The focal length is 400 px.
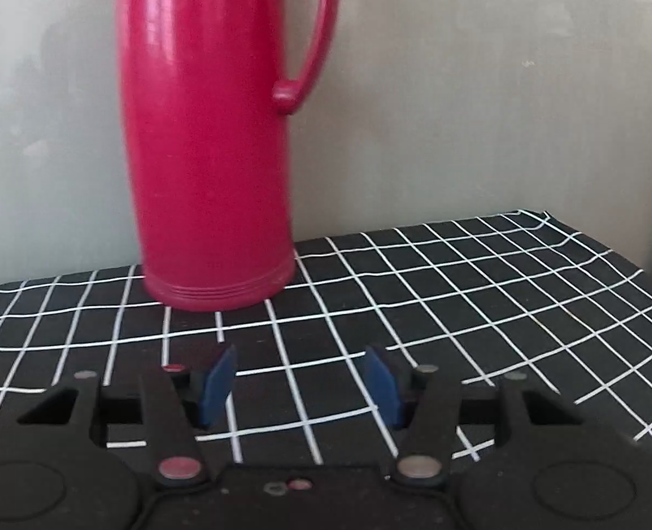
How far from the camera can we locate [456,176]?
463 mm

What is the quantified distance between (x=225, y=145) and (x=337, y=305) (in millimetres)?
142

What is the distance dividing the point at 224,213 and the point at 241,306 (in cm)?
7.2

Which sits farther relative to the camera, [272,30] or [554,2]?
[554,2]

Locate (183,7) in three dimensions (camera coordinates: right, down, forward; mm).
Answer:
(-88, -162, 208)

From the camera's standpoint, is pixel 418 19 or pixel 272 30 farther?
pixel 418 19

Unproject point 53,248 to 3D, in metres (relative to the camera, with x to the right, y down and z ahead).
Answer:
(-0.277, -0.016, 0.347)

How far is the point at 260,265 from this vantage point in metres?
0.30

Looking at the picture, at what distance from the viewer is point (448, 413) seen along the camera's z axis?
0.07 m

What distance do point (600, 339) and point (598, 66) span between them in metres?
0.46

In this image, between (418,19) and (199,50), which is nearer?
(199,50)

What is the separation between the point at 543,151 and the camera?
49.1 centimetres

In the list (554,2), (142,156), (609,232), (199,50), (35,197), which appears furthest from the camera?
(609,232)

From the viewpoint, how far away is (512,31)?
40.3 cm

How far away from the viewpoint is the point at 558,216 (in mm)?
549

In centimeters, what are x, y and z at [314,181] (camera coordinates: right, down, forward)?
(-1.1, -8.5, 41.2)

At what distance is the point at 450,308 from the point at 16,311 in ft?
1.19

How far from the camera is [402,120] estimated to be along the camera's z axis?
412 mm

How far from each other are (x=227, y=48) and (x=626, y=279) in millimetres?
415

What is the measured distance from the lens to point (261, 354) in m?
0.26

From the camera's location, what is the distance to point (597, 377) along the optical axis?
0.741 ft

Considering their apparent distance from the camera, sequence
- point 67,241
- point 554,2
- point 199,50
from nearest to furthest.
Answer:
point 199,50, point 67,241, point 554,2

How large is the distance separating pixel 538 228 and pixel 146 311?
0.43 m
